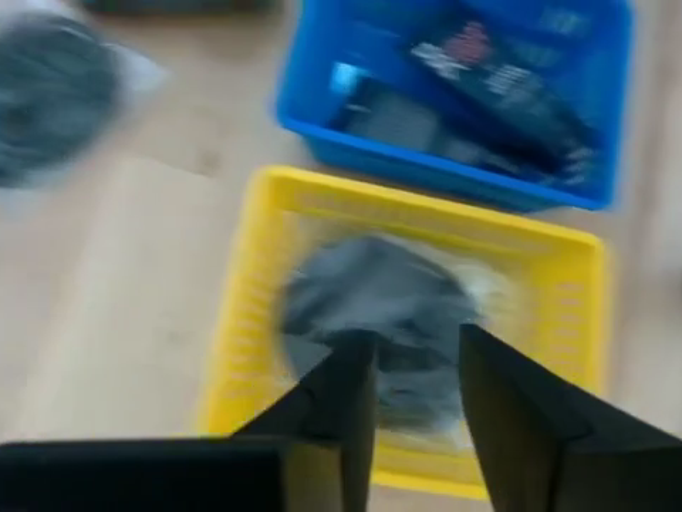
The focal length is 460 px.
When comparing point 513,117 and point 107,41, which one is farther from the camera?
point 107,41

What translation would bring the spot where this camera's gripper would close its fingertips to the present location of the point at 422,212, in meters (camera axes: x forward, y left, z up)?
(0.085, -0.017, 0.038)

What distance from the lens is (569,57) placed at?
0.247 metres

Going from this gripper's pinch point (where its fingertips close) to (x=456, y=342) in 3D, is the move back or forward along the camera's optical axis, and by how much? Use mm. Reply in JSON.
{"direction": "forward", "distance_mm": 84}

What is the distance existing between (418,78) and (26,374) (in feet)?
0.784

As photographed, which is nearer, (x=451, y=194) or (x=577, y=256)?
(x=577, y=256)

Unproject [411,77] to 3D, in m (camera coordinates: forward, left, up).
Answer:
(0.247, -0.039, 0.097)

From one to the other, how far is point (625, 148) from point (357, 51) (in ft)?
0.557

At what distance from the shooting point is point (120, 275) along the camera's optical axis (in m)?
0.230

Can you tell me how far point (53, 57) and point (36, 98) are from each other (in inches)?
0.90

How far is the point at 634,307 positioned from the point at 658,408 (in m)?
0.056

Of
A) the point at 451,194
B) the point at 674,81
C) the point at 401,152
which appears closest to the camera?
the point at 401,152

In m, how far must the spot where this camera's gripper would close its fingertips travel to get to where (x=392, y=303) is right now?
0.083

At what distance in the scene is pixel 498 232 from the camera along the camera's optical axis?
0.197 meters

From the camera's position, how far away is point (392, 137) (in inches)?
9.21

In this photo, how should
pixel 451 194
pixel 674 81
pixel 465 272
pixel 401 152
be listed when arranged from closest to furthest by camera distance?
1. pixel 401 152
2. pixel 465 272
3. pixel 451 194
4. pixel 674 81

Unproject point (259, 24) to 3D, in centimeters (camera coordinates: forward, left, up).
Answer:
(26.0, 4.5, 12.9)

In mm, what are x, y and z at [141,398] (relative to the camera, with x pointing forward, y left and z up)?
(220, 93, -67)

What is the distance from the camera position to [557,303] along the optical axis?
0.678ft

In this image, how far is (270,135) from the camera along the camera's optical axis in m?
0.249

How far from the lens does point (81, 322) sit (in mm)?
225

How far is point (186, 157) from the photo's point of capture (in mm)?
243

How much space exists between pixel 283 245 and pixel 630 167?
211 millimetres

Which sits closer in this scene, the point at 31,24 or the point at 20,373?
the point at 20,373

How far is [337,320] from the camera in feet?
0.629

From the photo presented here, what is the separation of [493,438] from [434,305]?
4.49 inches

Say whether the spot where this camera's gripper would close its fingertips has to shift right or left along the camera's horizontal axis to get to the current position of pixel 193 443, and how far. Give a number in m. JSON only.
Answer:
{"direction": "left", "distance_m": 0.029}
